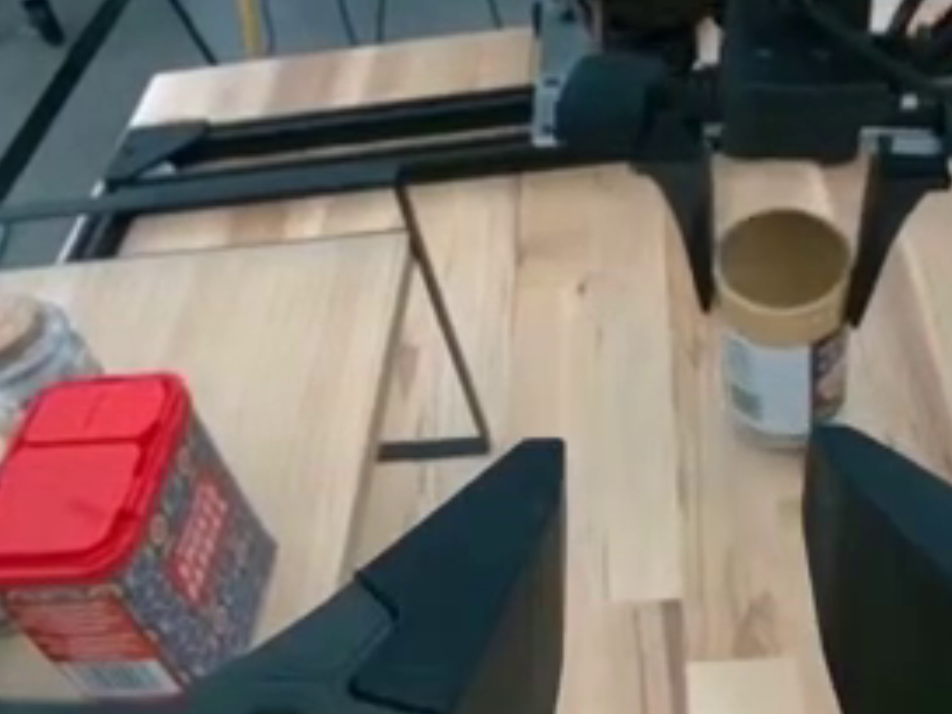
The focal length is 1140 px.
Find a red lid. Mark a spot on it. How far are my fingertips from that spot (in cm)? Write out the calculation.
Where the fingertips would meet: pixel (695, 493), depth ≈ 11.0 cm
Red lid: pixel (64, 512), depth ≈ 28.6 cm
Forward = object depth - fingertip depth = 28.6 - 11.0 = 17.6 cm
Right of the fingertips ≈ -14.3 cm
Down from the fingertips ≈ 3.6 cm
Straight-line distance = √(forward² + right² + down²) = √(17.6² + (-14.3)² + 3.6²) = 23.0 cm
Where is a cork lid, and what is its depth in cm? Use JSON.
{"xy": [8, 320], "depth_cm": 38.0}
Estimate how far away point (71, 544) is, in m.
0.278
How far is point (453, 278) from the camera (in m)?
0.679
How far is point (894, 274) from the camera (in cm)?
62.7
